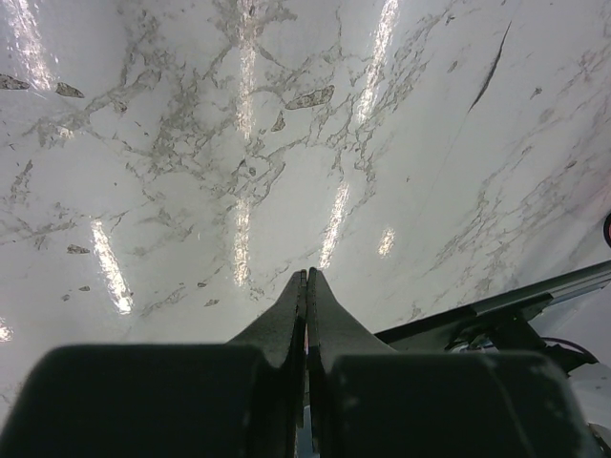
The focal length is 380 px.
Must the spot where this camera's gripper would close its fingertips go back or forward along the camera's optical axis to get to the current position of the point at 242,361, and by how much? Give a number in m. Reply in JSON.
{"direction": "back", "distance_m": 0.115}

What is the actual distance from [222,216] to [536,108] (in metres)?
0.23

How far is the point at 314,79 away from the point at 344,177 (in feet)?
0.24

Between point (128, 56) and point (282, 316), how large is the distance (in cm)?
12.2

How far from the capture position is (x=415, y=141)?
242 mm

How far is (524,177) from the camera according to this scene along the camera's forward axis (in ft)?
1.07

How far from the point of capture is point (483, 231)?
1.206 feet

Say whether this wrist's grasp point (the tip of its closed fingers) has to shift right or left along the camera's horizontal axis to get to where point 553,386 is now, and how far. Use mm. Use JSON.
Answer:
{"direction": "right", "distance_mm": 23}

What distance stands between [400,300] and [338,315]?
32.8 centimetres

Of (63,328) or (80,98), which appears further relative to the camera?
(63,328)

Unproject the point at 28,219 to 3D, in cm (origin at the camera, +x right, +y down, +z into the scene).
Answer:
(-13.6, -0.5, 17.7)

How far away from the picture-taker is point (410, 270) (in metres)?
0.37

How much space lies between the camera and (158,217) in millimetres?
206

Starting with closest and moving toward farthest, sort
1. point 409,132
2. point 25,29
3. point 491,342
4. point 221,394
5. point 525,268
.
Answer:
point 221,394, point 25,29, point 409,132, point 525,268, point 491,342

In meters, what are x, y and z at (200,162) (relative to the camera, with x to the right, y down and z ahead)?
(-0.057, -0.035, 0.192)

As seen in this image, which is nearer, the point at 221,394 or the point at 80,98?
the point at 221,394

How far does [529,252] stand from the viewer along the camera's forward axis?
45.5cm

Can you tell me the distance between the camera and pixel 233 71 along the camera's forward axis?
0.543ft

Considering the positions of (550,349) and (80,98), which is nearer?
(80,98)

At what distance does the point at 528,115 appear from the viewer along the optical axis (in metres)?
0.27

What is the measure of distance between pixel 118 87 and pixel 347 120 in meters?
0.12

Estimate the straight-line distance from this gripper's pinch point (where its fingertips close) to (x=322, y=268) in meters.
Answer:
0.15

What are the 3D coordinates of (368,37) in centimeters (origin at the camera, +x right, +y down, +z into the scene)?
(2.7, -9.3, 17.9)

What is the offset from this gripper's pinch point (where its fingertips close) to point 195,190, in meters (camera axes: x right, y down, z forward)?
(-0.061, -0.040, 0.054)

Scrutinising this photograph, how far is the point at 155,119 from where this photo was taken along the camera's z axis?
167 mm

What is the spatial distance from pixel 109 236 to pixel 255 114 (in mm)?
103

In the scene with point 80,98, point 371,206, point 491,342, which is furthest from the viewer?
point 491,342
